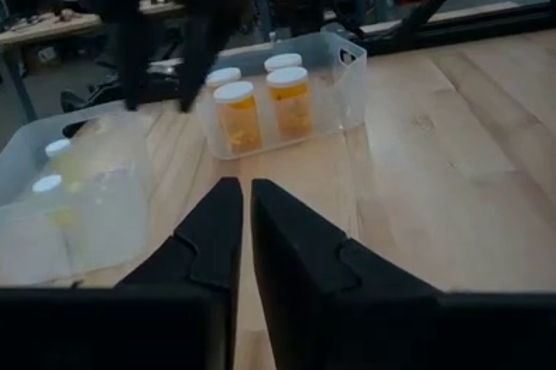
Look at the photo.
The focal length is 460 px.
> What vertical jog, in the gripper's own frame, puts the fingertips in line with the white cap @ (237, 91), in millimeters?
It's 83 mm down.
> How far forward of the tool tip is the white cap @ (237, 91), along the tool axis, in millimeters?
392 mm along the approach axis.
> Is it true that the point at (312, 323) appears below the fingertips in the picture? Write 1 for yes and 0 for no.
1.
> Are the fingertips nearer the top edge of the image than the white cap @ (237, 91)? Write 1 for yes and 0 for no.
0.
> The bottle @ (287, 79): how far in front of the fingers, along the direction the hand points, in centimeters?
39.7 cm or so.
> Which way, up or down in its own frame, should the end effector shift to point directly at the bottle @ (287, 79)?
The gripper should go down.
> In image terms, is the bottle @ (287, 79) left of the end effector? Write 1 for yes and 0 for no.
0
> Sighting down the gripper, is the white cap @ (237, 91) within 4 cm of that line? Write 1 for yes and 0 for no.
0
